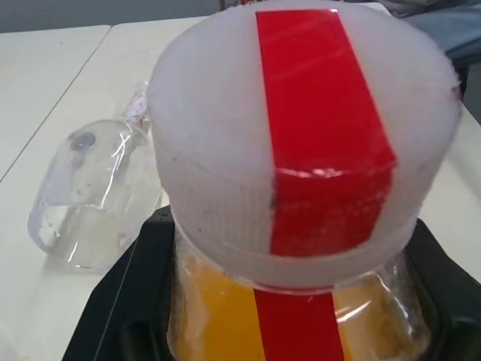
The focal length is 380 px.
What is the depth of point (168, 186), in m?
0.061
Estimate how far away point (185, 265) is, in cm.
6.6
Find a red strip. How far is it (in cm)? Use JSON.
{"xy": [330, 212], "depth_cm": 5.9}
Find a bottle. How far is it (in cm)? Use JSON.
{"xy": [283, 221], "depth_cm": 5.9}
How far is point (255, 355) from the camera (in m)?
0.059
